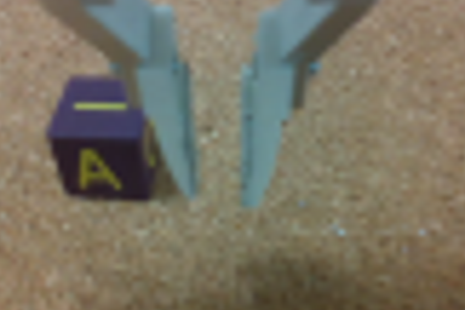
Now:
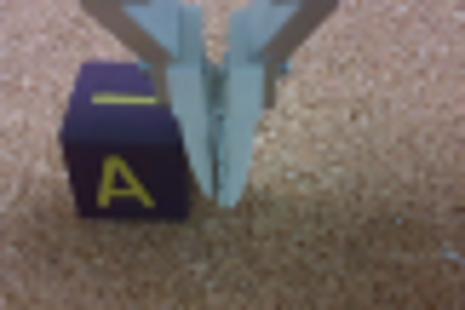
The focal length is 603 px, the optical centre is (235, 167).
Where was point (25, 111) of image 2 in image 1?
[25, 114]
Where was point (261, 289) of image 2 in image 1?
[189, 251]
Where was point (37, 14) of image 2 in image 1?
[44, 38]
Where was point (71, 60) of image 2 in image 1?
[67, 75]
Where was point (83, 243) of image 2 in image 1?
[57, 213]
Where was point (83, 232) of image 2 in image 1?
[58, 205]
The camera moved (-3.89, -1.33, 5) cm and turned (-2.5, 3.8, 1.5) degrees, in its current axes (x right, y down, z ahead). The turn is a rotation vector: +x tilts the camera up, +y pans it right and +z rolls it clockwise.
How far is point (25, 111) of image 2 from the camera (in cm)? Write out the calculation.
In image 1: (25, 114)
Lens distortion: small
With the camera's turn undone = (25, 114) rotated by (2.5, -3.8, -1.5) degrees = (-24, 92)
Disparity in x = -24 - 25 = -49 px
Pixels from centre = -24 - 235 = -259 px
Depth = (focal length * move right - pixels from centre * move ahead) / disparity = (603 * (-3.89) - (-259) * 5) / (-49) = (-2345.67 - (-1295)) / (-49) = -1050.67 / (-49) = 21.4 cm
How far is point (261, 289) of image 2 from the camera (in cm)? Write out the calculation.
In image 1: (189, 251)
Lens distortion: small
With the camera's turn undone = (189, 251) rotated by (2.5, -3.8, -1.5) degrees = (151, 227)
Disparity in x = 151 - 261 = -110 px
Pixels from centre = 151 - 235 = -84 px
Depth = (focal length * move right - pixels from centre * move ahead) / disparity = (603 * (-3.89) - (-84) * 5) / (-110) = (-2345.67 - (-420)) / (-110) = -1925.67 / (-110) = 17.5 cm
